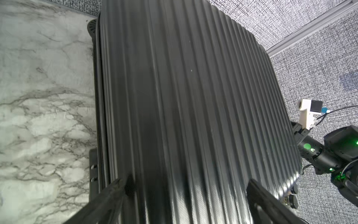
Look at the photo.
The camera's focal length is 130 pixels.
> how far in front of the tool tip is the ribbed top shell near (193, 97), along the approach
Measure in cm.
6.1
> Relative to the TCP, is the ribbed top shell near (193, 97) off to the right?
yes
